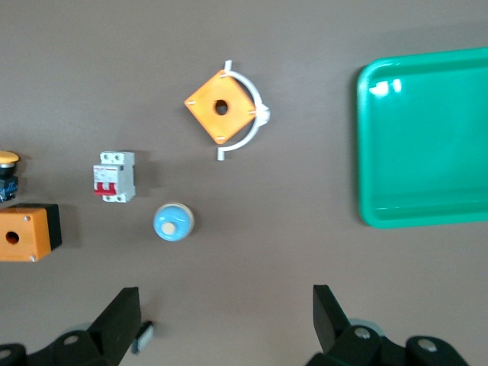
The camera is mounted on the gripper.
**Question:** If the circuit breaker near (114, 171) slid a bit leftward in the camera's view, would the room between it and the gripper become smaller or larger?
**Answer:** larger

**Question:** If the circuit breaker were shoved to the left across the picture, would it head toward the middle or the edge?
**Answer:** the edge

